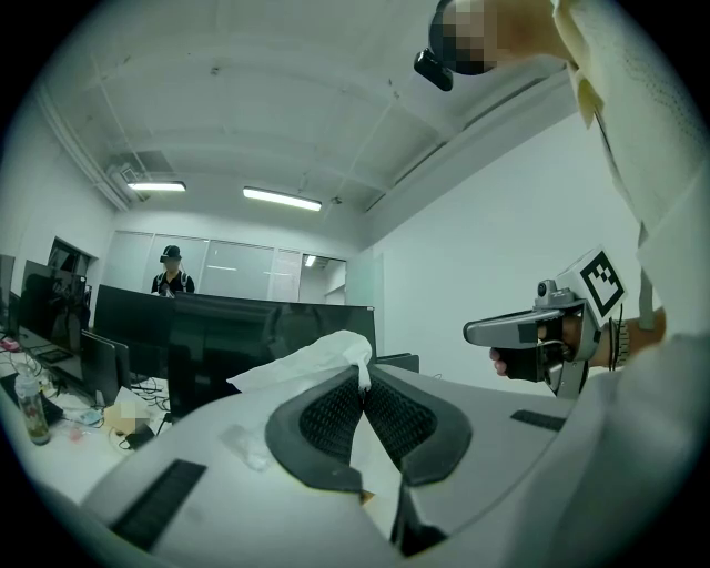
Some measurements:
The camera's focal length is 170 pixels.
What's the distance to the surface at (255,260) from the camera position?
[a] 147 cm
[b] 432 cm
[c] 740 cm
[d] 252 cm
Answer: d
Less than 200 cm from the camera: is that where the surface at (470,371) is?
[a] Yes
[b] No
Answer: a
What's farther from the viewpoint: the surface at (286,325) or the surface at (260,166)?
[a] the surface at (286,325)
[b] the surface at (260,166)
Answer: b
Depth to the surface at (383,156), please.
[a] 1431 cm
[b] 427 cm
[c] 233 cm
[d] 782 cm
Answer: c
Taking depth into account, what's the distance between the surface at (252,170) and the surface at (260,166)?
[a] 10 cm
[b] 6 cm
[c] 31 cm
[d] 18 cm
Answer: d
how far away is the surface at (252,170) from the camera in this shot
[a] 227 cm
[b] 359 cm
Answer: a
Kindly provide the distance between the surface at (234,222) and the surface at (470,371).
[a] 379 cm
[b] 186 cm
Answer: a
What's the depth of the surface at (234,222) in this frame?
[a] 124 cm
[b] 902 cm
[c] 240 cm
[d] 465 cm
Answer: c
